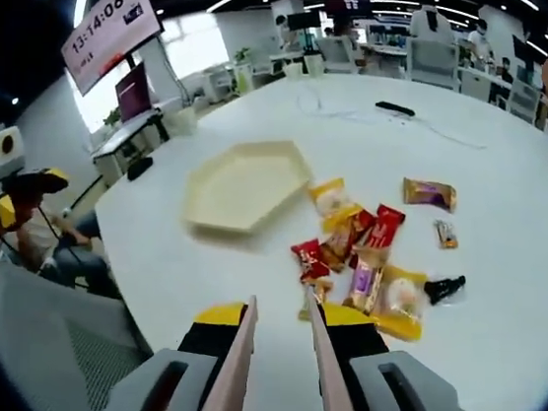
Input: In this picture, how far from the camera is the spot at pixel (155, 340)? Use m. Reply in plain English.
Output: 0.179 m, roughly.
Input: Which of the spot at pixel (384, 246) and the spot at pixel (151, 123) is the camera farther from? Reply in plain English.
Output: I'd go with the spot at pixel (151, 123).
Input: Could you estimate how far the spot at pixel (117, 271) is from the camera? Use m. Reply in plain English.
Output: Somewhere near 0.272 m.
